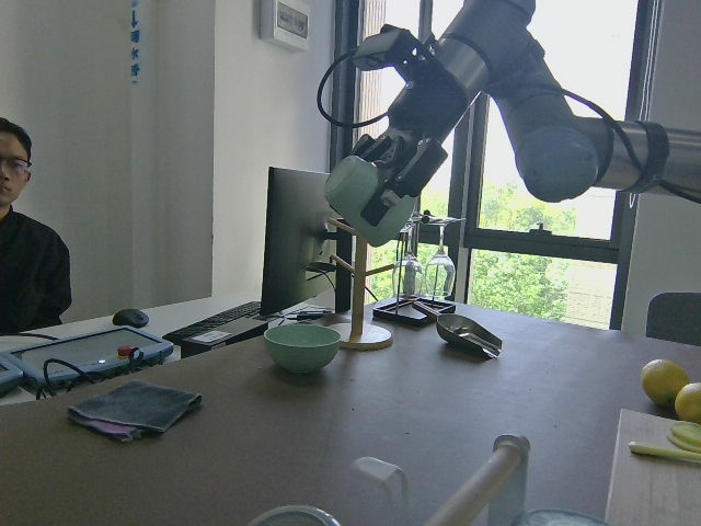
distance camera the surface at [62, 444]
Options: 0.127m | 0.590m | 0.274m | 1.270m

0.590m

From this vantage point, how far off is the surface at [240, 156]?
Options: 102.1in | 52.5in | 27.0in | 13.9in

102.1in

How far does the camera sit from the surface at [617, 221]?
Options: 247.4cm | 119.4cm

247.4cm

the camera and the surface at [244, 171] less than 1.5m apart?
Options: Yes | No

No

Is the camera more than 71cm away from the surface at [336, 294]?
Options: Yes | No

Yes

